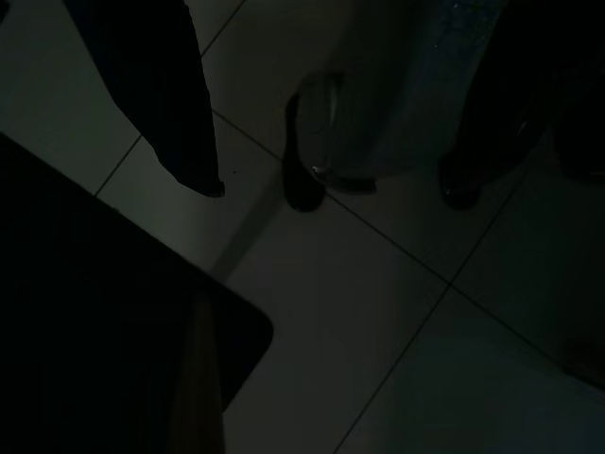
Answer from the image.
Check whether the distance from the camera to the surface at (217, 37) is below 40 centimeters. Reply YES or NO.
NO
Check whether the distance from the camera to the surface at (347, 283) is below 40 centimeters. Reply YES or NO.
NO
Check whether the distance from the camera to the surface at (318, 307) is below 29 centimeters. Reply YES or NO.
NO
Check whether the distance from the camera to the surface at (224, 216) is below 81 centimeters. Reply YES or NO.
YES
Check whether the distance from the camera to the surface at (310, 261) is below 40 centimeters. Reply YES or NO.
NO
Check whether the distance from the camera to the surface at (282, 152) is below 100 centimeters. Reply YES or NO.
YES
